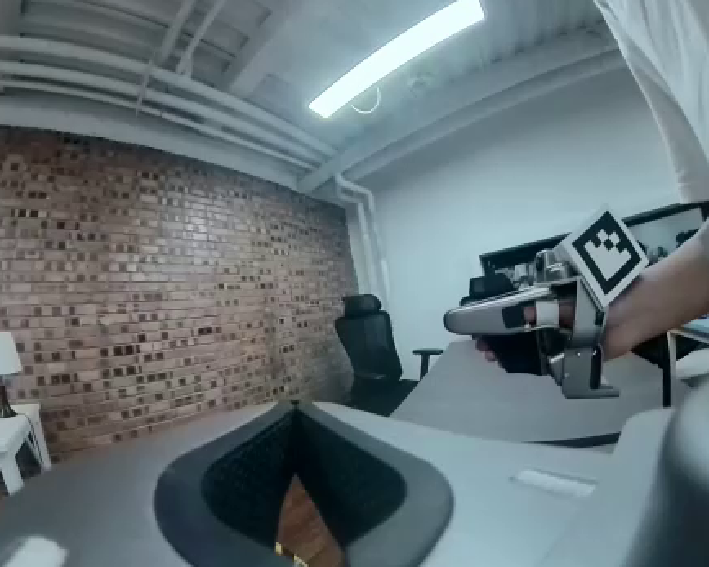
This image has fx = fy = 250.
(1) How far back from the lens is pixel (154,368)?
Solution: Roughly 1.09m.
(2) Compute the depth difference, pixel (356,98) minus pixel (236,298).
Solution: Roughly 0.43m.
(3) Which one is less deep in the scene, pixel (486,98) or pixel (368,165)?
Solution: Pixel (486,98).
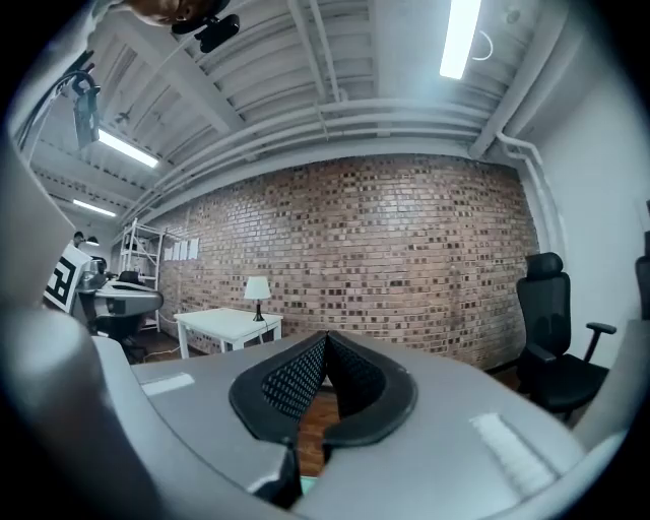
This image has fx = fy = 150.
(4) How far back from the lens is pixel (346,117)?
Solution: Roughly 1.14m.
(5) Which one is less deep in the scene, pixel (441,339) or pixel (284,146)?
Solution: Pixel (441,339).
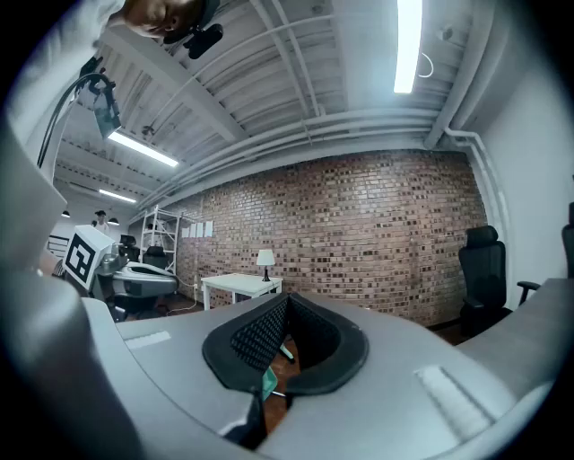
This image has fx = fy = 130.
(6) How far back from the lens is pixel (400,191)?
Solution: Roughly 1.35m.
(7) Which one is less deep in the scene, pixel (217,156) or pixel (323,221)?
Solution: Pixel (323,221).
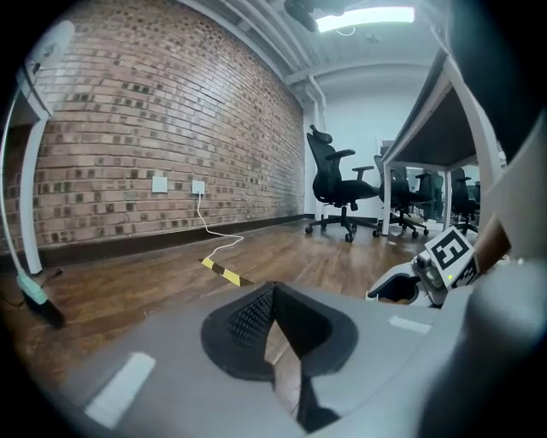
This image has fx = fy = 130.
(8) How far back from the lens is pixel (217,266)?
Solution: Roughly 0.51m.
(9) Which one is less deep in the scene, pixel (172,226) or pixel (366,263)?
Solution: Pixel (366,263).
